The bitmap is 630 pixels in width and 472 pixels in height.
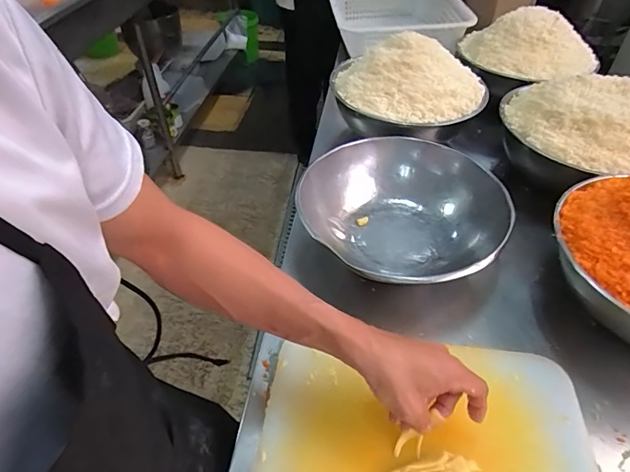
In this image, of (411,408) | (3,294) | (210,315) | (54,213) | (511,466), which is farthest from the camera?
(210,315)

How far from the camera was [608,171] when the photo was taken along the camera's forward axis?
629 mm

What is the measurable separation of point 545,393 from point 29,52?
0.549m

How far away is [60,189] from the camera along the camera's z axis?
0.222m

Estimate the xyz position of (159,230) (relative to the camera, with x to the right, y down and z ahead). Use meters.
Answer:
(-0.143, -0.005, 0.387)

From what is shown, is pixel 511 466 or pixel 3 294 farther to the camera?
pixel 511 466

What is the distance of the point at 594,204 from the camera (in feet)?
1.794

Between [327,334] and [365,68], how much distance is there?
0.607m

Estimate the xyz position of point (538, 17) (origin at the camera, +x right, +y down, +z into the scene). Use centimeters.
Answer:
(48.8, -47.7, 89.8)

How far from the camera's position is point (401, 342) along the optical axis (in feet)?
1.276

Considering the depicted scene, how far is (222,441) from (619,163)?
2.292 ft

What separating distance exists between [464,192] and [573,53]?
525 mm

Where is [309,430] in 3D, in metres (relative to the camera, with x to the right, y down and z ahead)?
(-0.006, 0.211, 0.449)

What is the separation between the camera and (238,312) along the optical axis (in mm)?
399

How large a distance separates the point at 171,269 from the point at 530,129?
2.047 feet

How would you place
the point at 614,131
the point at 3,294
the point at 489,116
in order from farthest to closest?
the point at 489,116 → the point at 614,131 → the point at 3,294

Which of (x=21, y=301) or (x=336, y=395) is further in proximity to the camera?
(x=336, y=395)

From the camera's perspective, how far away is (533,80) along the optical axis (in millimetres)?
858

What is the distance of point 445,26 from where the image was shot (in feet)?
3.467

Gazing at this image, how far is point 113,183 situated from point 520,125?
672mm

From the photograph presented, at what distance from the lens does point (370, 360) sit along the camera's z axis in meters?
0.372

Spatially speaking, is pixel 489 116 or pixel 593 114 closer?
pixel 593 114

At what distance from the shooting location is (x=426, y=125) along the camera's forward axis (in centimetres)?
75.4
